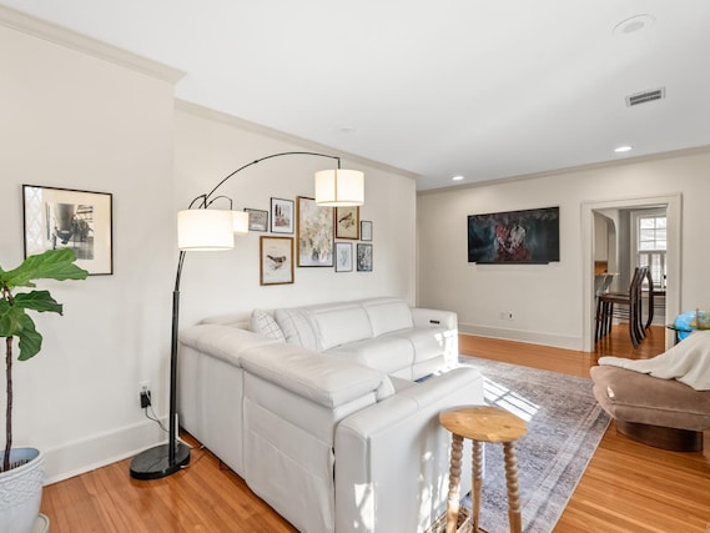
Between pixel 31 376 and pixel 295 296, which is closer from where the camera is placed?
pixel 31 376

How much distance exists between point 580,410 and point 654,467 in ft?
2.93

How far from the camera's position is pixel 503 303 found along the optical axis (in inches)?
237

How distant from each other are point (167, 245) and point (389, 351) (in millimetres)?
2109

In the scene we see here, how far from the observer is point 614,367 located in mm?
2806

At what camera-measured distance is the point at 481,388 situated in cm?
206

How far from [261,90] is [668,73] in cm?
296

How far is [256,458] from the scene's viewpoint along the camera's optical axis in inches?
77.0

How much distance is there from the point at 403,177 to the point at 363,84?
2.72 metres

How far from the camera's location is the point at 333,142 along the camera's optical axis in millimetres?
4111

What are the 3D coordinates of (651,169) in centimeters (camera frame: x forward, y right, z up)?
(471, 380, 125)

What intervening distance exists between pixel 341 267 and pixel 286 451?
288 cm

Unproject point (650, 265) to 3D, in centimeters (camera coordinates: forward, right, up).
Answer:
(800, 643, 3)

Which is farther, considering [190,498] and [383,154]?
[383,154]

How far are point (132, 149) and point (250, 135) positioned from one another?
1260 mm

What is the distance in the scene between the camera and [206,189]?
3233 mm

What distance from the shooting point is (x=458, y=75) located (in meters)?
2.62

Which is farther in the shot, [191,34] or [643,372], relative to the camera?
[643,372]

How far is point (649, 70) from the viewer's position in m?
2.57

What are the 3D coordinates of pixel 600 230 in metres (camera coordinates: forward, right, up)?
(6.88, 4.59, 0.68)

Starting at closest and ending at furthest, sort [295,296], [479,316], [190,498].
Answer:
[190,498], [295,296], [479,316]

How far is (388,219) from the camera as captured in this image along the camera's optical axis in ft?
17.0

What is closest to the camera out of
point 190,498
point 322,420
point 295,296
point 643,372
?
point 322,420
